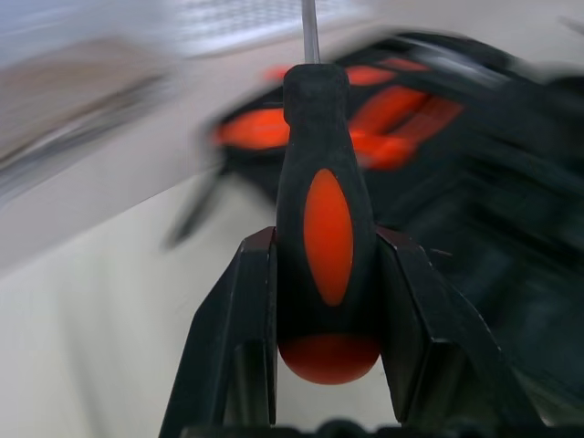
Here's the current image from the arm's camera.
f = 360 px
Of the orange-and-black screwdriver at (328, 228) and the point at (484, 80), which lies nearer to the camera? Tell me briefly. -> Going with the orange-and-black screwdriver at (328, 228).
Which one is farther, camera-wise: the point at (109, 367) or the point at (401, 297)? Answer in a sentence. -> The farther one is the point at (109, 367).
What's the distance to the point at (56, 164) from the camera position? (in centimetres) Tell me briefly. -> 29 cm from the camera.
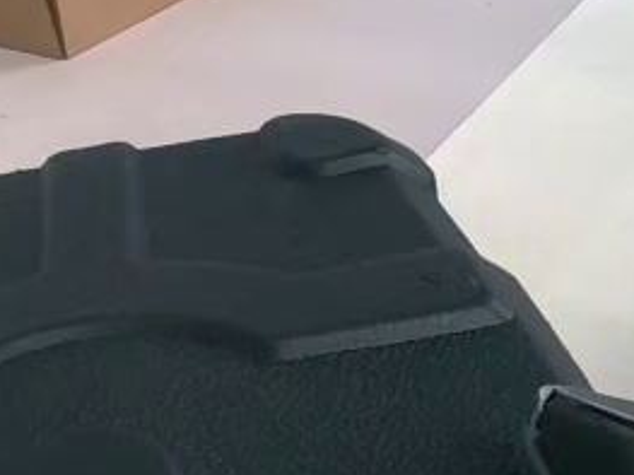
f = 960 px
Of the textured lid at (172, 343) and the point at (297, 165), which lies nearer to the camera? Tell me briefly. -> Going with the textured lid at (172, 343).
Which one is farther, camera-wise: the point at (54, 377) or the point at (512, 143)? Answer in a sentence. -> The farther one is the point at (512, 143).
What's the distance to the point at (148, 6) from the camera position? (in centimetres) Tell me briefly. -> 43 cm from the camera.
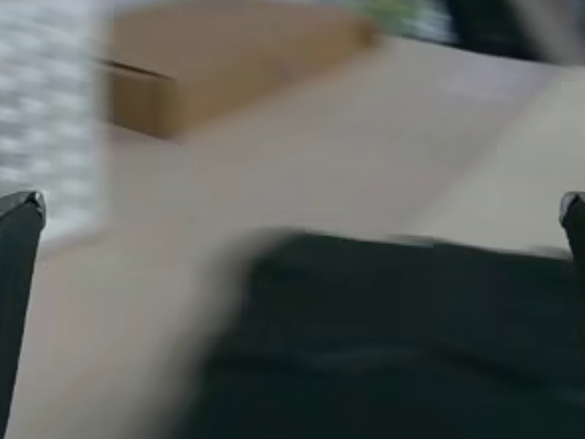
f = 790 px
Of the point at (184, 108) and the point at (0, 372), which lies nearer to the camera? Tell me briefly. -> Going with the point at (0, 372).
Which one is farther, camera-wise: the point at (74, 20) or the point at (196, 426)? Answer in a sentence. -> The farther one is the point at (74, 20).
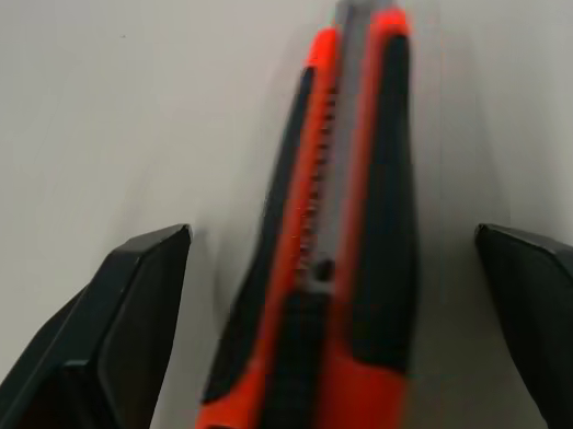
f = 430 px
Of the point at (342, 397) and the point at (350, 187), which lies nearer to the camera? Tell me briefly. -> Going with the point at (342, 397).
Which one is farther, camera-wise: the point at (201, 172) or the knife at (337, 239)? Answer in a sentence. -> The farther one is the point at (201, 172).
